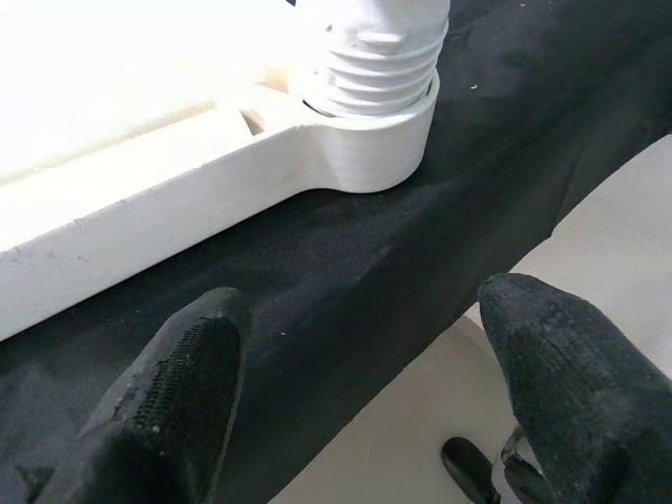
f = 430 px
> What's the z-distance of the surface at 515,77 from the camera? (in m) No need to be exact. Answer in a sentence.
The range from the camera to the surface at 515,77 is 0.26 metres.
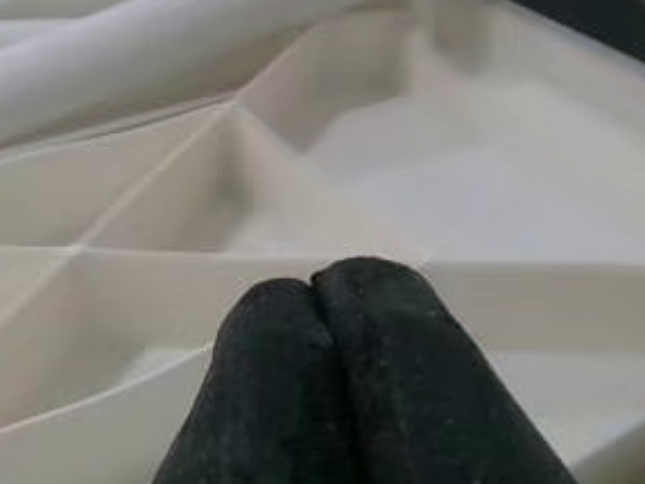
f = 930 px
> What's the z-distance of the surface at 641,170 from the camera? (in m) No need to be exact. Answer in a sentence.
The range from the camera to the surface at 641,170 is 0.34 metres.
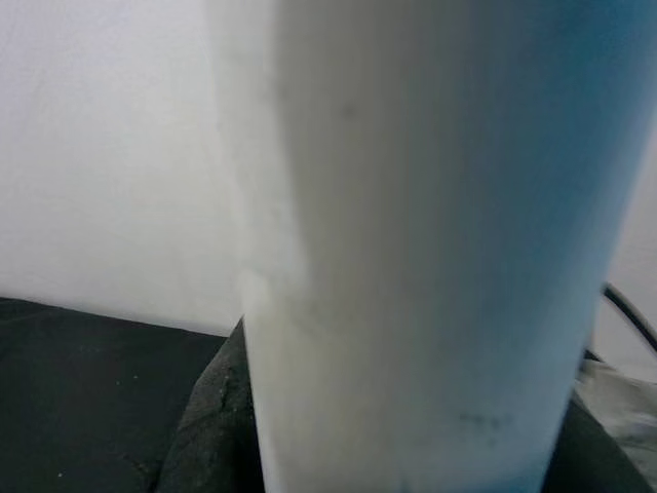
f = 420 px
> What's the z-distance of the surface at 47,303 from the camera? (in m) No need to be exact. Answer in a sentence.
The range from the camera to the surface at 47,303 is 0.49 metres.
